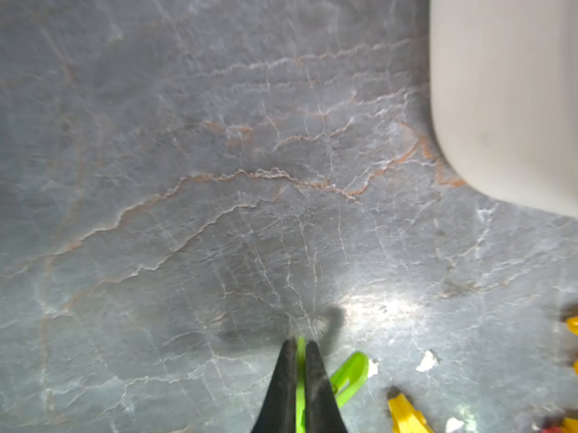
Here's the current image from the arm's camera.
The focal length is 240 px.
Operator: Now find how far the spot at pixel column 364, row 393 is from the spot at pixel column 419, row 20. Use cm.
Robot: About 15.7 cm, straight-line.
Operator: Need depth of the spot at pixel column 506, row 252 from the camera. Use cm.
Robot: Roughly 11.0 cm from the viewpoint.
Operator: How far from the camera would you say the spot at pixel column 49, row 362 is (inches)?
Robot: The depth is 4.3 in.
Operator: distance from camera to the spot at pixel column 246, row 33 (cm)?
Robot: Maybe 9.1 cm.
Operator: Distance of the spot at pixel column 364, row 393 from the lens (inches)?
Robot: I'd say 4.7 in.
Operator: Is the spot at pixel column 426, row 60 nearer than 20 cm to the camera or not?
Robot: yep
